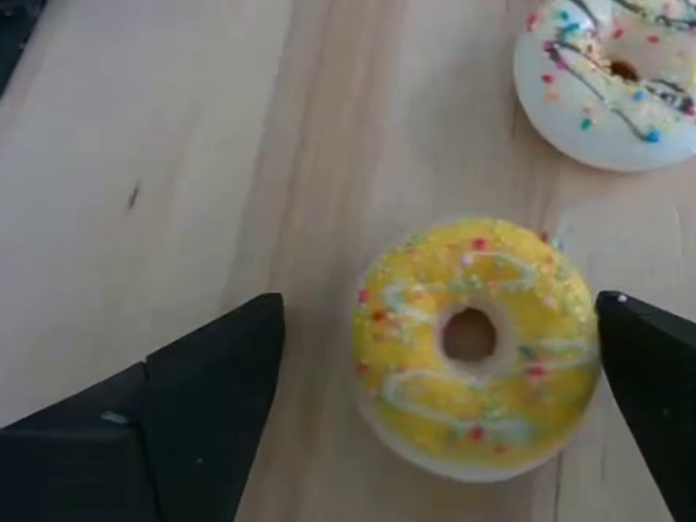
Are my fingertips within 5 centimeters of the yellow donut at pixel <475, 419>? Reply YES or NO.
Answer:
YES
